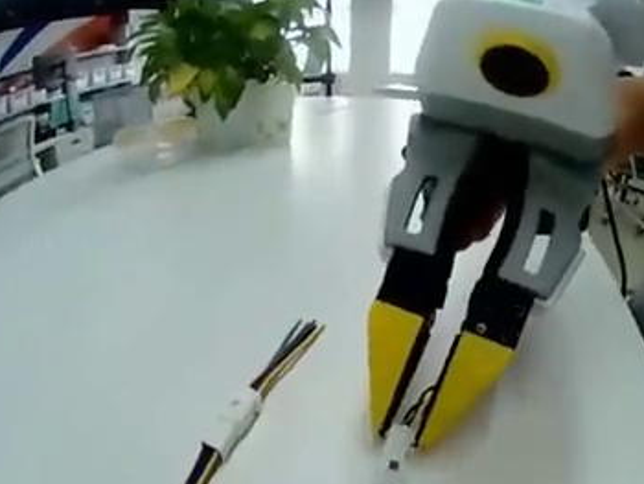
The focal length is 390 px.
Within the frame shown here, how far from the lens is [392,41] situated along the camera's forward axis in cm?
521.8

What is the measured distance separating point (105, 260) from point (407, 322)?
0.973 feet

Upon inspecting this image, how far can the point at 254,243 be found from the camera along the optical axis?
12.69 inches

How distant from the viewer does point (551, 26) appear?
0.092 m

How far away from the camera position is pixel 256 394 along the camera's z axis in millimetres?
160

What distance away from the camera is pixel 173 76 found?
0.573 meters

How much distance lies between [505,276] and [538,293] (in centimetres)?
1.4

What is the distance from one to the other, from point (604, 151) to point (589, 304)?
154mm

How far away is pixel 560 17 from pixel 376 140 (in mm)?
641

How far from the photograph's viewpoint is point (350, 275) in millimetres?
267

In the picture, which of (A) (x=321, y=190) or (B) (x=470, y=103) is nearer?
(B) (x=470, y=103)

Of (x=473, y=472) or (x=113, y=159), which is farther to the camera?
(x=113, y=159)

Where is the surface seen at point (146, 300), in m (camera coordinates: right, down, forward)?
(-0.125, 0.036, 0.254)

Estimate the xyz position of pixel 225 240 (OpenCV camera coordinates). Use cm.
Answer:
(-8.4, -0.4, 33.2)

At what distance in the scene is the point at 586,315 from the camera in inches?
8.35

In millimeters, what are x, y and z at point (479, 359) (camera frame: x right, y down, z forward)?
(56, 41, 125)

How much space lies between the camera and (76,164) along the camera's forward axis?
2.949ft

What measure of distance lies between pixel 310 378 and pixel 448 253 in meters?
0.089

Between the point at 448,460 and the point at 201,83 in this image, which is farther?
the point at 201,83

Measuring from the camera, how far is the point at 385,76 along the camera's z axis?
5.428m

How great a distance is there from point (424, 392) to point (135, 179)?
59.2 cm

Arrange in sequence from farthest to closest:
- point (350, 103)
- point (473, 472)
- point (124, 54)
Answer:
point (124, 54) > point (350, 103) > point (473, 472)

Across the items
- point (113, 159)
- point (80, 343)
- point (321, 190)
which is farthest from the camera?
point (113, 159)
